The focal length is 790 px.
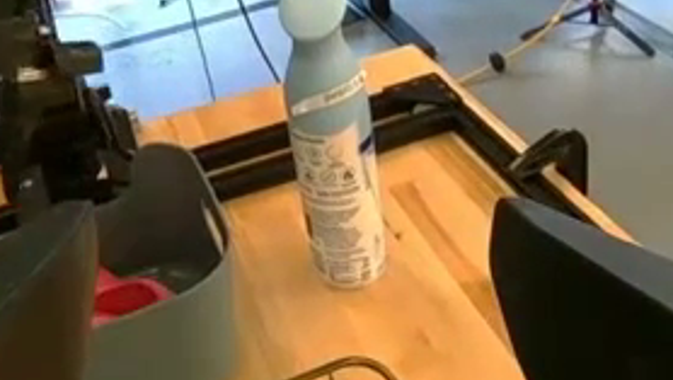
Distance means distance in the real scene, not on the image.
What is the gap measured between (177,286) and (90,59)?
0.230m

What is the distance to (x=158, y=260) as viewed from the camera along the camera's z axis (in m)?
0.656

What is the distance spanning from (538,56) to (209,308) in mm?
2291

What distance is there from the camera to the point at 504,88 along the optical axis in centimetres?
248.0

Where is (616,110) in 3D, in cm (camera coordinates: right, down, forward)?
(77.9, -23.3, 232.2)

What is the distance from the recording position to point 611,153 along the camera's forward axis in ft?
7.133

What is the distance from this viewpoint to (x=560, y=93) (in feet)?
7.987

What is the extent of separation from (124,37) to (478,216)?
259.5 cm

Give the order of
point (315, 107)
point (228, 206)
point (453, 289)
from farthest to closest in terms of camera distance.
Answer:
point (228, 206)
point (453, 289)
point (315, 107)

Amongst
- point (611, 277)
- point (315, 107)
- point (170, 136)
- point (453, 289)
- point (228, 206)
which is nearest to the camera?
point (611, 277)

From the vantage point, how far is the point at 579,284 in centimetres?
9.0

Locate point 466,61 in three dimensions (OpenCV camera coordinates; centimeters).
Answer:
(42.0, -42.9, 264.0)

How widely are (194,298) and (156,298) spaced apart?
0.276 ft

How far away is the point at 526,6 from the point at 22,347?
3000mm

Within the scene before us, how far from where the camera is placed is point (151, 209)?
2.075 feet

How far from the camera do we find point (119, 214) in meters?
0.634

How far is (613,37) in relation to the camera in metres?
2.656

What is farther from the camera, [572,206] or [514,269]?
[572,206]

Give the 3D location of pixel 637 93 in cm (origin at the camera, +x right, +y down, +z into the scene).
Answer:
(86.4, -28.9, 238.8)

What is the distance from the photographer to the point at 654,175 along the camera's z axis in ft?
6.839

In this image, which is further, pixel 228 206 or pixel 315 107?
pixel 228 206

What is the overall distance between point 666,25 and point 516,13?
48.1 centimetres

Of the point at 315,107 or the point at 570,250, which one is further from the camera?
the point at 315,107
